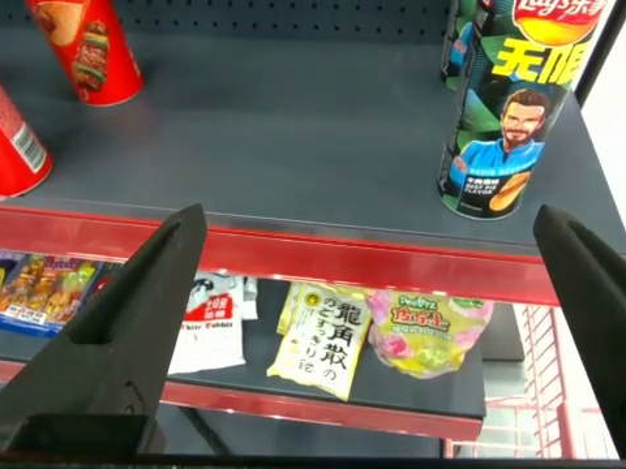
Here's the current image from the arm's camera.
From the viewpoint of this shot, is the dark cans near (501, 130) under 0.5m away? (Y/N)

Y

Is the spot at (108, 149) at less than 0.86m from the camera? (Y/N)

Y

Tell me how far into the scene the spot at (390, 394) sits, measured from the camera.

Roughly 0.646m.

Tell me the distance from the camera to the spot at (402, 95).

Maybe 0.426m.

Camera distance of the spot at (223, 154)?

Around 0.381m.

